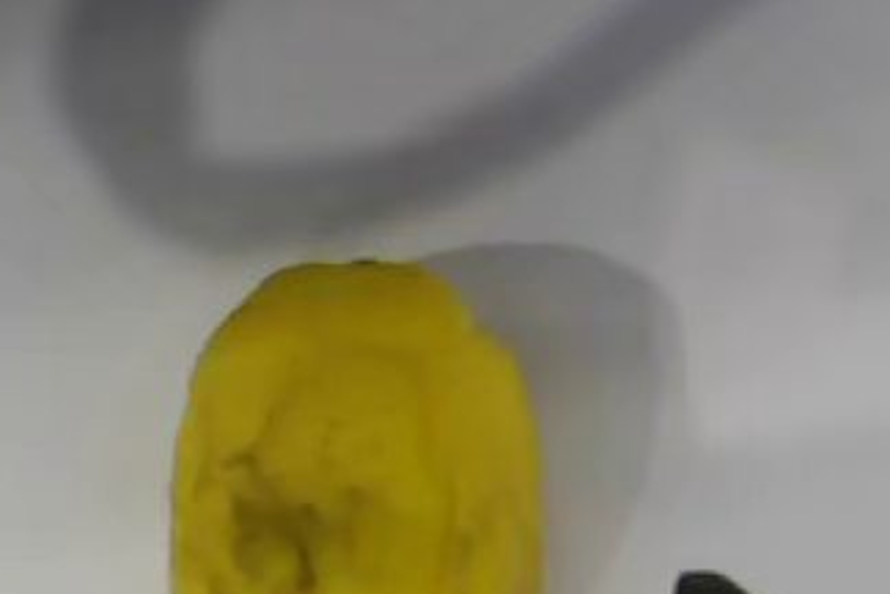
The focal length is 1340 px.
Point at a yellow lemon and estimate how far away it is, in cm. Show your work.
Location: (358, 499)
Opposite edges: (174, 562), (539, 562)
Span in pixels = 539 − 174 = 365 px
True span ≈ 4.2 cm
Depth = focal length × true span ÷ span in pixels = 1340 × 4.2 ÷ 365 = 15.4 cm
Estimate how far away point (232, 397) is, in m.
0.151
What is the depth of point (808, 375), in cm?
18.4
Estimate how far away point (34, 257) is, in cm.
19.0
